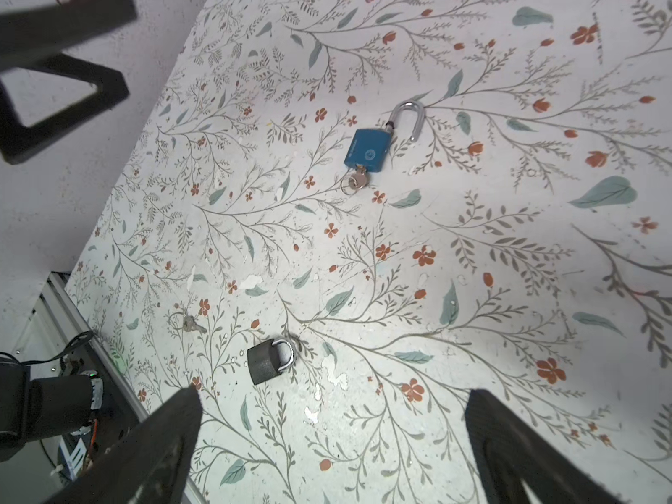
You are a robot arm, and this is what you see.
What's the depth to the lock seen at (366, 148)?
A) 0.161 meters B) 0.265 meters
B
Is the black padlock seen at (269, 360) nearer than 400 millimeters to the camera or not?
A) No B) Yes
B
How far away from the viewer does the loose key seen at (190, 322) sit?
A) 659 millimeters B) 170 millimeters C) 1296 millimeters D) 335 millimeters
D
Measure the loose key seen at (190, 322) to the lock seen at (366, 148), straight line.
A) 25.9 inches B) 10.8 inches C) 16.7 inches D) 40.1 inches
B
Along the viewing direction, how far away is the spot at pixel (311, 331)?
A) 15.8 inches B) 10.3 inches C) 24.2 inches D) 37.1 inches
B
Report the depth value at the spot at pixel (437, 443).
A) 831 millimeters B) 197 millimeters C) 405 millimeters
B
